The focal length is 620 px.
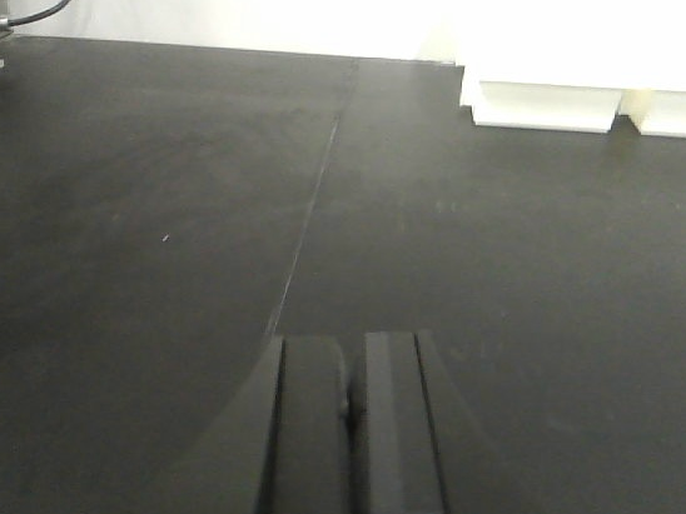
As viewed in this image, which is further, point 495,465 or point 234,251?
point 234,251

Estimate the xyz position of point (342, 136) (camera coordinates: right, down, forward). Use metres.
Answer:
(0.000, -0.111, 0.567)

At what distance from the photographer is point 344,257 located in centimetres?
41.1

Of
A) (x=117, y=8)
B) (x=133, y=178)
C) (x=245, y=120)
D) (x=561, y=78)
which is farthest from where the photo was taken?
(x=117, y=8)

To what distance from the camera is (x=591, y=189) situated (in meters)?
0.499

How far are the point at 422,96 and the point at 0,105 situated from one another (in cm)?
42.2

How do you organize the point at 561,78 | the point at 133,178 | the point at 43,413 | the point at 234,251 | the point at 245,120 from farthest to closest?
the point at 245,120 → the point at 561,78 → the point at 133,178 → the point at 234,251 → the point at 43,413

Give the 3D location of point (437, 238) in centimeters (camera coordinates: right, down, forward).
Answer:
(6.6, -1.3, 43.3)

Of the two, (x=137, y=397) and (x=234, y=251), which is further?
(x=234, y=251)

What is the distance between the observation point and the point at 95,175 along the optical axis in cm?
49.5

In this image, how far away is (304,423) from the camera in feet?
0.293

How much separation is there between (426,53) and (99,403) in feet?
1.991

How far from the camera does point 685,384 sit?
1.089 ft

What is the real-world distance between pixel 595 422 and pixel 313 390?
0.254m

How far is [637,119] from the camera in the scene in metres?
0.593

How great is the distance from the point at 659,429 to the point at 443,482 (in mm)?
277

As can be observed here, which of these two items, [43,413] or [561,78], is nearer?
[43,413]

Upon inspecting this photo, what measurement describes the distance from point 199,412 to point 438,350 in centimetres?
12.9

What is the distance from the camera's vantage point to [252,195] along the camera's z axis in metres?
0.475

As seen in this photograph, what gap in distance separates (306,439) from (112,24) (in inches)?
32.58

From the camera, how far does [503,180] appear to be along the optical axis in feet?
1.660

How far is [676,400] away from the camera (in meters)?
0.322

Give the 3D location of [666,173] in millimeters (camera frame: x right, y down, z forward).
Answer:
(275, -72, 527)
